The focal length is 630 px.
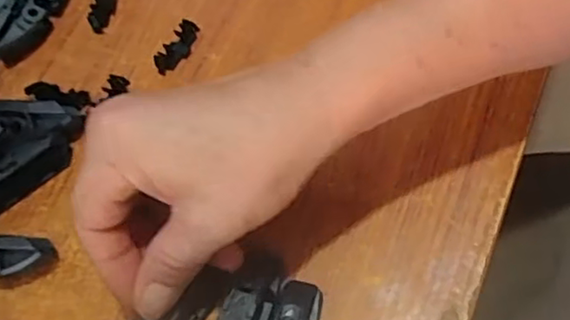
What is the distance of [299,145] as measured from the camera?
0.794ft

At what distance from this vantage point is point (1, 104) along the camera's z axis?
1.149ft

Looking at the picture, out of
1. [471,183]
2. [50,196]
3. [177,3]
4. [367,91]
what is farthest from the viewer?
[177,3]

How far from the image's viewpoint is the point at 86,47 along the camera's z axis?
38.8 cm

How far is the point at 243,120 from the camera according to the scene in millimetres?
240

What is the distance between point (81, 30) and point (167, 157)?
181 mm

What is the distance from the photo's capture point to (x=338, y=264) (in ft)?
1.000

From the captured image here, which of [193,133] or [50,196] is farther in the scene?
[50,196]

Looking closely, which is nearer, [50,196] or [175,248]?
[175,248]

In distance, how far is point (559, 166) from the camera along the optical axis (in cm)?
42.8

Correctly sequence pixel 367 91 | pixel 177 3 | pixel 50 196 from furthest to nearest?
pixel 177 3 → pixel 50 196 → pixel 367 91

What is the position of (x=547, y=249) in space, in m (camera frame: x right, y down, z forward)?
(0.174, 0.059, 0.394)

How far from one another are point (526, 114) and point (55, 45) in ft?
0.893

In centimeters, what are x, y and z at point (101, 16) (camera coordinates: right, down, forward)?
(-10.6, -8.3, 39.4)

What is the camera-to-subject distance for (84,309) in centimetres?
31.7

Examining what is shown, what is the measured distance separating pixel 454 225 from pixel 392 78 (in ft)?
0.324

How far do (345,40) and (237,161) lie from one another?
2.50 inches

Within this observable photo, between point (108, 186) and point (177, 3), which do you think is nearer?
point (108, 186)

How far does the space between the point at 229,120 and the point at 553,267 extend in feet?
0.861

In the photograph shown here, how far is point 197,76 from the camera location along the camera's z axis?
36.9 cm

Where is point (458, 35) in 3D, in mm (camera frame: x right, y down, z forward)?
(68, -49, 242)

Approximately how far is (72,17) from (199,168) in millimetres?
201

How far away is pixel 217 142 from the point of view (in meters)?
0.241
